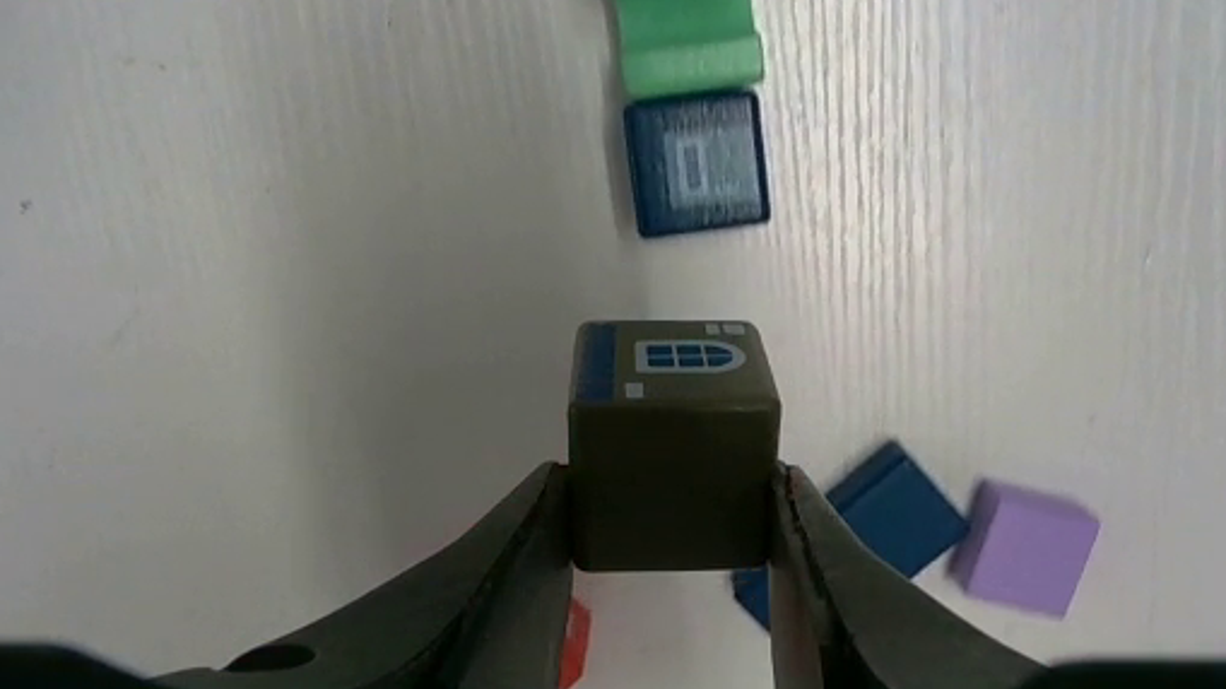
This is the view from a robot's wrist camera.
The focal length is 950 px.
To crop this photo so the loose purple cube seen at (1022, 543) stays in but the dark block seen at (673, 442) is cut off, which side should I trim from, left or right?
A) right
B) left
B)
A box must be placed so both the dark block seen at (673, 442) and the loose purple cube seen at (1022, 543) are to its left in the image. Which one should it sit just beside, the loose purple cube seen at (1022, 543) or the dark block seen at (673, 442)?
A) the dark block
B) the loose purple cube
B)
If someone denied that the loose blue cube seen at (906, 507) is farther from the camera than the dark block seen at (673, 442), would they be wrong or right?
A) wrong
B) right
A)
